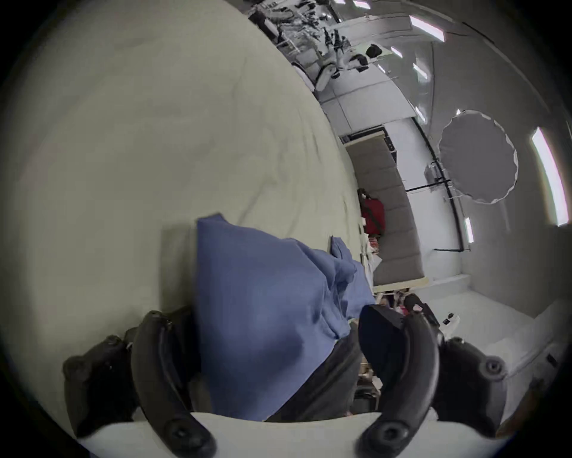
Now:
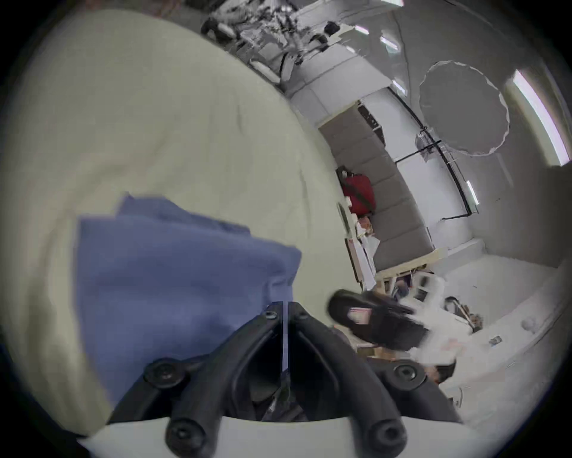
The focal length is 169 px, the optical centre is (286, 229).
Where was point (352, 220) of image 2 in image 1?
[365, 239]
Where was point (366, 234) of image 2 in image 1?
[373, 252]
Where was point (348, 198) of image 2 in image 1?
[363, 218]
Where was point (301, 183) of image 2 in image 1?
[343, 205]
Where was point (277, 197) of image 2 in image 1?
[335, 216]
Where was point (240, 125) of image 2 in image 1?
[316, 149]
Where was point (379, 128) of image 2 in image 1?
[394, 152]
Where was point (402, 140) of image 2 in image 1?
[413, 165]
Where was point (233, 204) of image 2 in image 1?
[322, 221]
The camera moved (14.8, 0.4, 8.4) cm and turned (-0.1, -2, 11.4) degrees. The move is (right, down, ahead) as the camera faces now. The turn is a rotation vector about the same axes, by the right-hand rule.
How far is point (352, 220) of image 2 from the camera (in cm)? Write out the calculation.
Match in image 1: (365, 239)
Lens distortion: too large to triangulate
Estimated depth: about 78.0 cm
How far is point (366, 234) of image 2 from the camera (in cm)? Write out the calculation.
Match in image 1: (373, 252)
Lens distortion: too large to triangulate
Estimated depth: about 81.1 cm
